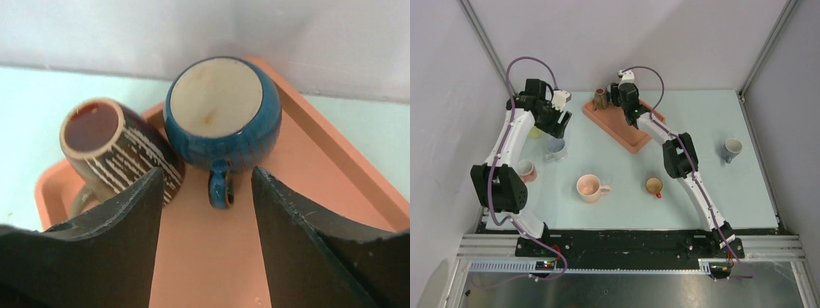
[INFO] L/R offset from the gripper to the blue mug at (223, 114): right by 1.1 cm
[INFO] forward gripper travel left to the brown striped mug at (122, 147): 1.8 cm
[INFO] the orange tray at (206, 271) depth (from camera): 20.7 cm
